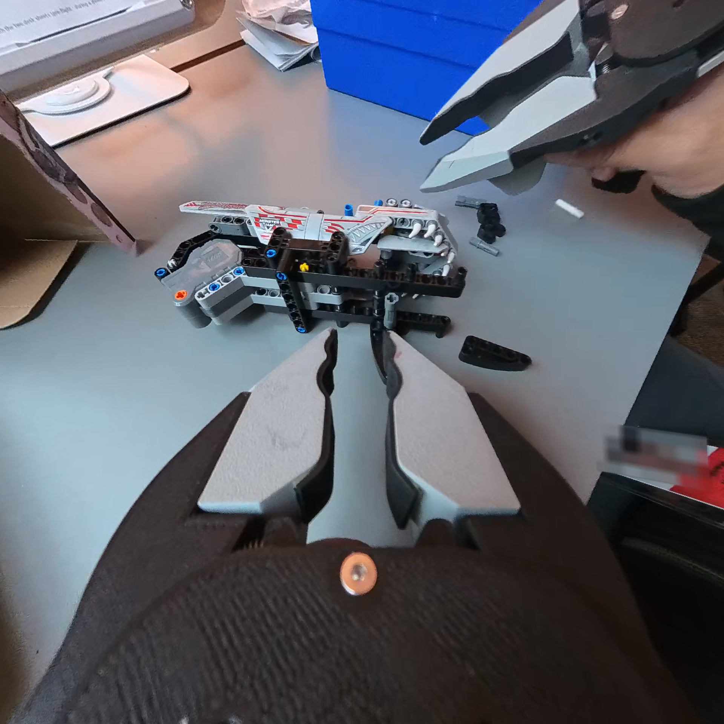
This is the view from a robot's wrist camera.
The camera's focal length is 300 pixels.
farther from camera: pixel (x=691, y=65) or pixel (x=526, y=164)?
pixel (x=526, y=164)
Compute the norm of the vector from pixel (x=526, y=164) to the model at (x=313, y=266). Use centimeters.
about 15.6 centimeters
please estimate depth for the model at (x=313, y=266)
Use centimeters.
about 16.0 centimeters
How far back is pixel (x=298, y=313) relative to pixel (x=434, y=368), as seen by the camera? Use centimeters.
about 7.7 centimeters
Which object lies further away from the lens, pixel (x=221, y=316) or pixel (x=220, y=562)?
pixel (x=221, y=316)
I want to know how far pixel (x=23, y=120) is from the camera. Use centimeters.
about 16.4 centimeters
